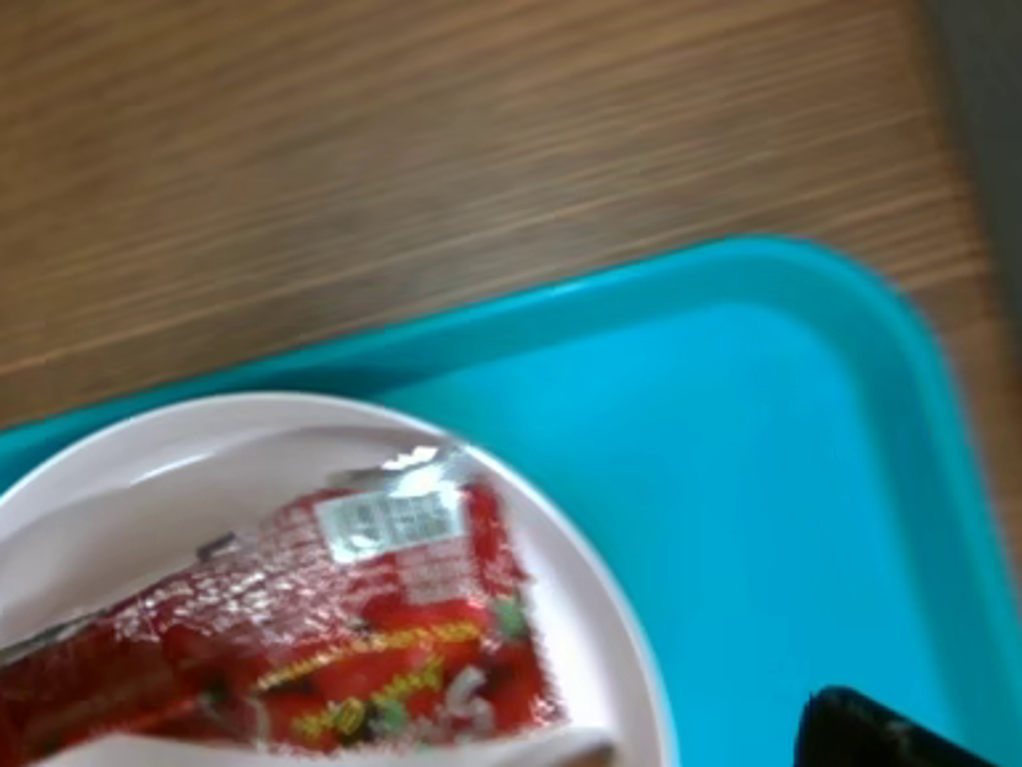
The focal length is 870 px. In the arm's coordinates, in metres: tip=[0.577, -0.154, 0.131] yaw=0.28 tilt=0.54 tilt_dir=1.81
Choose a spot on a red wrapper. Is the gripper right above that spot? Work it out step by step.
Red wrapper: at (335, 638)
Where the gripper would land: (373, 603)
Offset right in the image ≈ -0.009 m
Offset up in the image ≈ -0.008 m
Image right, in the arm's axes = (cos(yaw), sin(yaw)) = (cos(0.28), sin(0.28)) = (0.961, 0.276)
Image up, in the arm's axes = (-sin(yaw), cos(yaw)) = (-0.276, 0.961)
Move = offset right · image right + offset up · image up = -0.009 · (0.961, 0.276) + (-0.008) · (-0.276, 0.961) = (-0.006, -0.010) m
Target = tip + move = (0.577, -0.154) + (-0.006, -0.010) = (0.571, -0.164) m
Distance to move = √((-0.006)² + (-0.010)²) = 0.012 m
Lined up (within 0.02 m)? 0.012 < 0.02, so yes
